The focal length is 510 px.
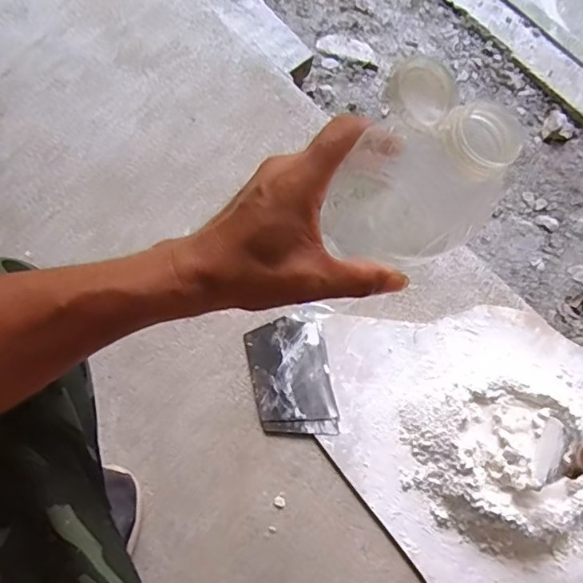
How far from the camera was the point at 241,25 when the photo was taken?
3.126 feet

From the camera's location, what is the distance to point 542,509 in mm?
608

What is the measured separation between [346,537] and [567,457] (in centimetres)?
27.0

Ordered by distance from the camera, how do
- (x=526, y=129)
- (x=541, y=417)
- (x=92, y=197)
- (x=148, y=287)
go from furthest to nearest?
(x=526, y=129)
(x=92, y=197)
(x=541, y=417)
(x=148, y=287)

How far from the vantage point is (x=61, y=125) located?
0.751 meters

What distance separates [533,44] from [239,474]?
1025 millimetres

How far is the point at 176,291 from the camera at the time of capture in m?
0.290

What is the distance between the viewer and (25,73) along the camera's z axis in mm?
771

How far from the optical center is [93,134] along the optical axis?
0.753 meters

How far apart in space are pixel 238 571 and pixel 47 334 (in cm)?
45.3

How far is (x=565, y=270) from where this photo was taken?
96.4cm

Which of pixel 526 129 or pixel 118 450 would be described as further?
pixel 526 129

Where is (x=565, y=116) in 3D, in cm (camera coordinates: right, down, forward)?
(55.2, -35.2, 102.3)

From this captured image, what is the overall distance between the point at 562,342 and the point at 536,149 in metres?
0.515

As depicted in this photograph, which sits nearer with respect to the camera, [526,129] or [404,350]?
[404,350]

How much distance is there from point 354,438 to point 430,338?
0.168 metres

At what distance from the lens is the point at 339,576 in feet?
1.995

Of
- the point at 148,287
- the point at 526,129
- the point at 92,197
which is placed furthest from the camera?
the point at 526,129

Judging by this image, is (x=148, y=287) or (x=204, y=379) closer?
(x=148, y=287)

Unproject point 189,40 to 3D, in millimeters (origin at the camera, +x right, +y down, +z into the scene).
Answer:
(-160, -394, 795)

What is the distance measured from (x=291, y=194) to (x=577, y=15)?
1.132m

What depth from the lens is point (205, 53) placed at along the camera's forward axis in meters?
0.788

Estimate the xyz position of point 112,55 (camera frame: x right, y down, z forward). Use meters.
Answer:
(-0.276, -0.364, 0.782)
